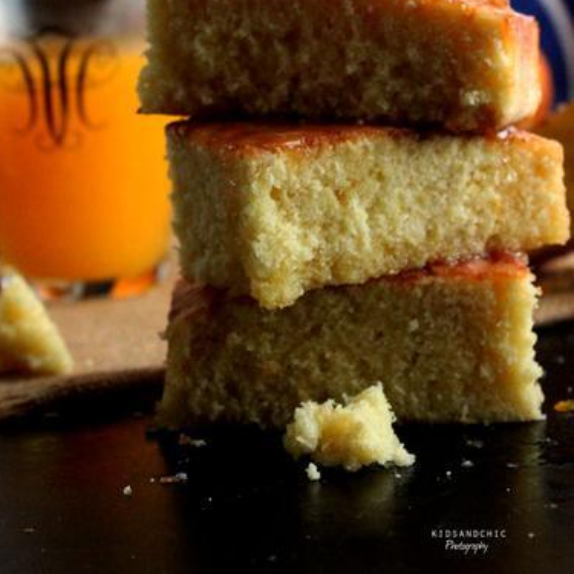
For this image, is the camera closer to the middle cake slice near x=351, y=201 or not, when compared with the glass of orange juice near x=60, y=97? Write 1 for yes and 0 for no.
1
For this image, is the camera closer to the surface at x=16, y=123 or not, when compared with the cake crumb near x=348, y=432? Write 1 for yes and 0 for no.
0
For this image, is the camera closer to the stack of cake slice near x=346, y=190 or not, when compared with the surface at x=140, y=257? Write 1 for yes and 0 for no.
1
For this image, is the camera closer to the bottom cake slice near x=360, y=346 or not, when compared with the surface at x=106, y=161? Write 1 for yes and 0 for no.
1
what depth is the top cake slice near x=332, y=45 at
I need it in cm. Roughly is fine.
About 47 cm
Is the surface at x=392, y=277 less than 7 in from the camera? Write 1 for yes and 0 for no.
0
